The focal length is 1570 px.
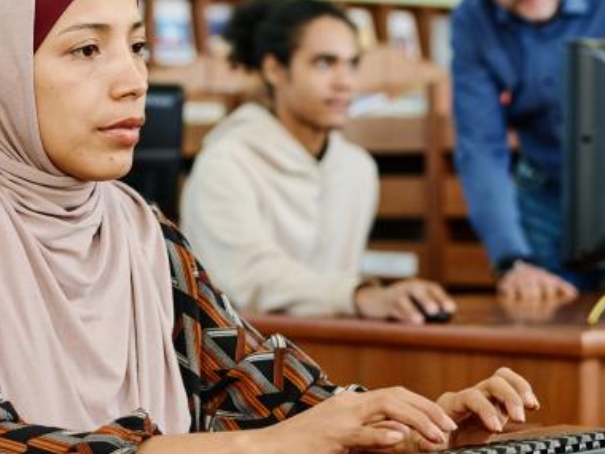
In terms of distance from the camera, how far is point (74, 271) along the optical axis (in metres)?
1.44

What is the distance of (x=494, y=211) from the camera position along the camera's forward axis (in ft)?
10.6

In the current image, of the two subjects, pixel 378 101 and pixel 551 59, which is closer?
pixel 551 59

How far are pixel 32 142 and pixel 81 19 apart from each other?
0.12 metres

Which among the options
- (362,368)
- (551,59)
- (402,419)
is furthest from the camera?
(551,59)

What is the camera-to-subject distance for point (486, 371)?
2435 mm

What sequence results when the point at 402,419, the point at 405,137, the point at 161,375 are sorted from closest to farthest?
the point at 402,419
the point at 161,375
the point at 405,137

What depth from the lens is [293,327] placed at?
2.74m

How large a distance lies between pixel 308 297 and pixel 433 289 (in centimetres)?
29

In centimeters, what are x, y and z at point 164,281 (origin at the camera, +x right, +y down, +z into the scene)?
(-14, 5, 155)

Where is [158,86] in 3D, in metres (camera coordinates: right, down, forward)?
(-0.23, -0.23, 2.54)

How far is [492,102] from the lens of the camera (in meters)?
3.35

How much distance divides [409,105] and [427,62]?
28cm

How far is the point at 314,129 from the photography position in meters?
3.43

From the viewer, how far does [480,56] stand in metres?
3.36

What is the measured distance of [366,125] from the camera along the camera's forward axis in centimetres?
520

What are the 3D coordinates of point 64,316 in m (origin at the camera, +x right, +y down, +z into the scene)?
(-0.22, 0.08, 1.42)

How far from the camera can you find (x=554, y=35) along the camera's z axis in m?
3.27

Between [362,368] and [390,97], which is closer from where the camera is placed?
[362,368]

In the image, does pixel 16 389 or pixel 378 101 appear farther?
pixel 378 101

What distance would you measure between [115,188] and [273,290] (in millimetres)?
1299

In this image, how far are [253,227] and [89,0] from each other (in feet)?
5.41

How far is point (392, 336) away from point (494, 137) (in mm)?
890
